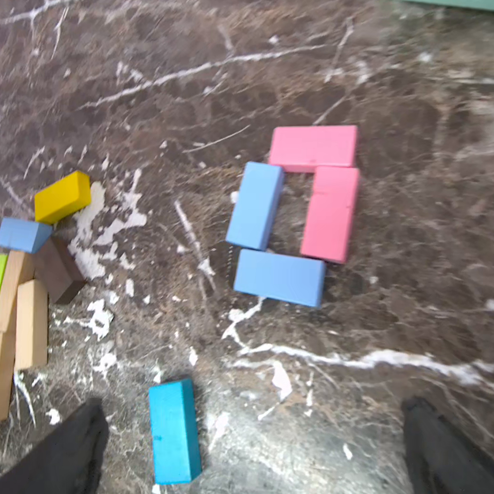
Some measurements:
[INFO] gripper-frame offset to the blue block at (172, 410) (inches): left 2.3 / down 4.7 / forward 3.5
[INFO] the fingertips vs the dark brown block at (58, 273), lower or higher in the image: lower
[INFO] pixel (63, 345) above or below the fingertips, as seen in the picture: above
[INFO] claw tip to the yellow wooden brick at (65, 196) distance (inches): 12.0
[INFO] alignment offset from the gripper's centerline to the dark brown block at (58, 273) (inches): left 7.2 / down 2.9
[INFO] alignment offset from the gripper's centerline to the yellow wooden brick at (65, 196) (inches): left 7.5 / down 0.8
